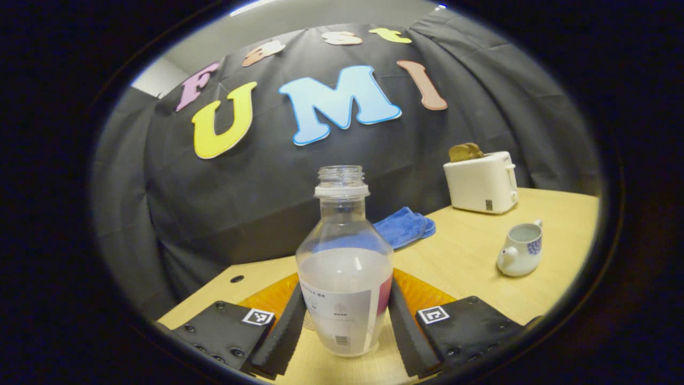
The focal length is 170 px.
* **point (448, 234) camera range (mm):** 384
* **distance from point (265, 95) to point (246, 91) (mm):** 100
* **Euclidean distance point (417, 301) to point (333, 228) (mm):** 76
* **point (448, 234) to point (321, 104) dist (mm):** 578
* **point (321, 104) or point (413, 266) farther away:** point (321, 104)
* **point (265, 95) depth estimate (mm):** 458
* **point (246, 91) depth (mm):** 448
